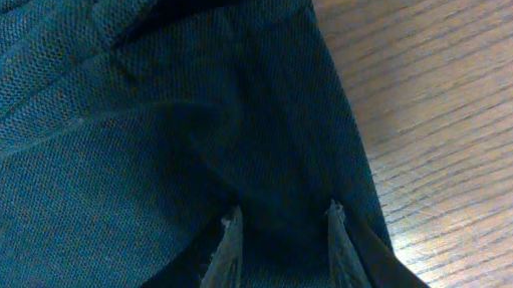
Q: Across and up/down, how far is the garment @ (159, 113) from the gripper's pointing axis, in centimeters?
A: To line the gripper up with the garment @ (159, 113) in its own frame, it should move 3.5cm to the left and 3.2cm up.
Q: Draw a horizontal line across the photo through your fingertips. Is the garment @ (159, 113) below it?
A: No.
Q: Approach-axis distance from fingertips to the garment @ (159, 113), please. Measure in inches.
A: The along-axis distance from the fingertips to the garment @ (159, 113) works out to 0.4in.
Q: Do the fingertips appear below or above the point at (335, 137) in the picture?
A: In the picture, the fingertips are below the point at (335, 137).
